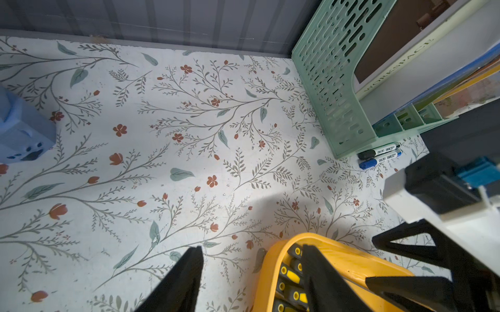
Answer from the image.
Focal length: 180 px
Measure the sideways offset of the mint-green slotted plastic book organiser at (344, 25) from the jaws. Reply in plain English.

The TCP must translate sideways to align with the mint-green slotted plastic book organiser at (344, 25), by 159 millimetres to the right.

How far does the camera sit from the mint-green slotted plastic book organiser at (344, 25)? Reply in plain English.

Relative to the camera, the mint-green slotted plastic book organiser at (344, 25) sits at a depth of 291 millimetres.

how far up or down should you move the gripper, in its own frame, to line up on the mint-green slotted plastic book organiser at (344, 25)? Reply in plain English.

In the gripper frame, the mint-green slotted plastic book organiser at (344, 25)'s up/down displacement from the approach line is 138 millimetres up.

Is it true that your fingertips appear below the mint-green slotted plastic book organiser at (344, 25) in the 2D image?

Yes.

